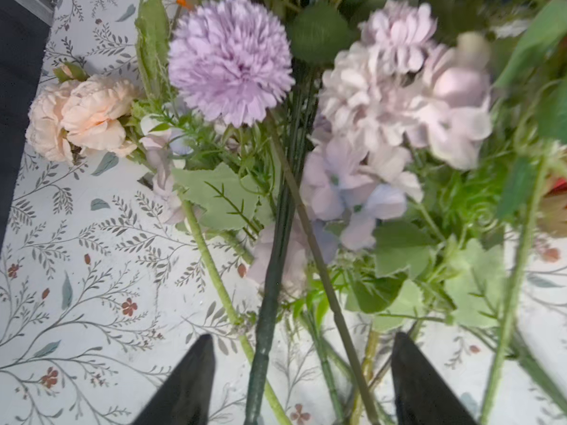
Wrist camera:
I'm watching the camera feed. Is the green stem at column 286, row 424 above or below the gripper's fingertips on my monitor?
Below.

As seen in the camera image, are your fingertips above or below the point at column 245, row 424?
Above.

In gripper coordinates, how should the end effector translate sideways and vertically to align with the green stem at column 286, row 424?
Left by 0.9 centimetres, down by 16.3 centimetres.

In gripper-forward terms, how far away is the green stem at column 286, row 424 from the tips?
About 6.4 centimetres.

